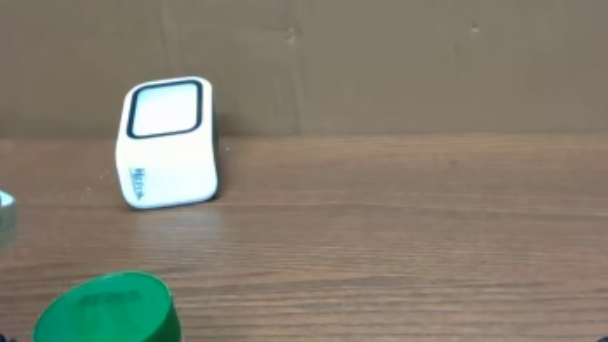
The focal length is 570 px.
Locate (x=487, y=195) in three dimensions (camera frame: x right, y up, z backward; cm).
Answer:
(16.2, -2.1, -49.3)

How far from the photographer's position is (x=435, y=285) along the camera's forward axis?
0.393 metres

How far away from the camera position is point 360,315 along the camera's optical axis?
0.374 metres

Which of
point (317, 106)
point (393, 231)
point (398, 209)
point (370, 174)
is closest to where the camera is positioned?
point (393, 231)

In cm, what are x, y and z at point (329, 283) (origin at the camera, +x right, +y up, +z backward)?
(1.9, -8.1, -40.8)

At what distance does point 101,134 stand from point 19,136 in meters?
0.127

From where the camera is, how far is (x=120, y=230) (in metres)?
0.510

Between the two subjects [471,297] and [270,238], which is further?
[270,238]

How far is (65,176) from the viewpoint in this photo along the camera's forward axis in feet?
2.056

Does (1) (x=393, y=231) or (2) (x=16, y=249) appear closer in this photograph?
(1) (x=393, y=231)

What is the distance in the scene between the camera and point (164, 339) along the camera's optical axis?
0.862 ft

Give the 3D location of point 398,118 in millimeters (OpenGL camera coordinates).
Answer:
(106, 58, -624)

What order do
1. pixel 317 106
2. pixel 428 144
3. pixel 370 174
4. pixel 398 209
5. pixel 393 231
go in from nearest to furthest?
pixel 393 231 → pixel 398 209 → pixel 370 174 → pixel 428 144 → pixel 317 106

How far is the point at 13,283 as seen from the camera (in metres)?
0.453

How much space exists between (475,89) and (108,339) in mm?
460

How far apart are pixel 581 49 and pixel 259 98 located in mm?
344

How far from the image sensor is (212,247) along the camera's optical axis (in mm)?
467

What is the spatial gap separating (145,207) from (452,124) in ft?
1.093

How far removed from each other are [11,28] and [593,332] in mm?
693

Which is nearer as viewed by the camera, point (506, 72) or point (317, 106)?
point (506, 72)

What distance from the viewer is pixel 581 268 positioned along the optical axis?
39.0 cm

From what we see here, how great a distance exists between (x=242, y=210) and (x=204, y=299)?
12.2 centimetres

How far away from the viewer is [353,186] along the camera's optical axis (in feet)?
1.748
